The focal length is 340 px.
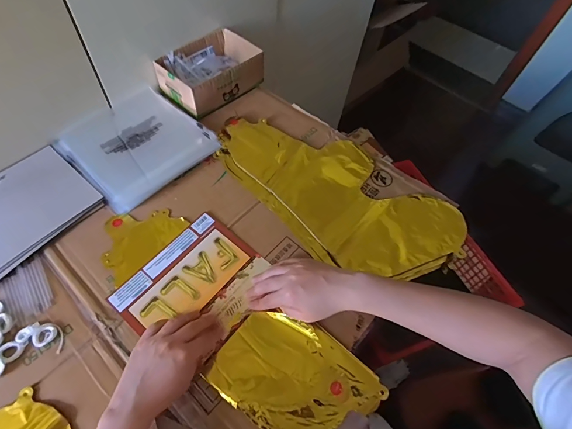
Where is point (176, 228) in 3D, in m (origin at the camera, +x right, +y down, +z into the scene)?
(-0.172, 0.022, 0.515)

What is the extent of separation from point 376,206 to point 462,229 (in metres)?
0.14

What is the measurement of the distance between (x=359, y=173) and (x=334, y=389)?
35.1 cm

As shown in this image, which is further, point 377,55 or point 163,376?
point 377,55

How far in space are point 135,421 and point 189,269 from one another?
20.2 centimetres

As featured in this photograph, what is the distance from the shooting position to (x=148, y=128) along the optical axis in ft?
2.00

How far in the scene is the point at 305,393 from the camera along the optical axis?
41.5cm

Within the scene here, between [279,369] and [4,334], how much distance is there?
0.35 metres

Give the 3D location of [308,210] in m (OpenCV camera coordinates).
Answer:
(0.035, -0.006, 0.554)

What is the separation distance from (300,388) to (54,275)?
37.6 cm

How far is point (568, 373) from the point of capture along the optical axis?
33.2 cm

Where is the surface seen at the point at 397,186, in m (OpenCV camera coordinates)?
(0.198, -0.051, 0.620)

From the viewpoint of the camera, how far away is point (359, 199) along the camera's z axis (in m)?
0.59

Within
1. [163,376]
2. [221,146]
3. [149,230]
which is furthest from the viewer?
[221,146]

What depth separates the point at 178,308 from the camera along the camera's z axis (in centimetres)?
45.1

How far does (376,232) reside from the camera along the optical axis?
0.56 metres

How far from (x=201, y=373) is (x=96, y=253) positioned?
0.772ft

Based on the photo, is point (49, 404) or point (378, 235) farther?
point (378, 235)

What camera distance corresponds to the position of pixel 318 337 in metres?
0.45

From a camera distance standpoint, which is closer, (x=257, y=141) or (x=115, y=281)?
(x=115, y=281)

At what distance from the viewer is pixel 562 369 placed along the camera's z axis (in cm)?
33.8

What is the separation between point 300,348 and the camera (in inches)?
17.33

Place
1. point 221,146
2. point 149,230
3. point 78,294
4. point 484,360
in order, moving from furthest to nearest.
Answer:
point 221,146, point 149,230, point 78,294, point 484,360
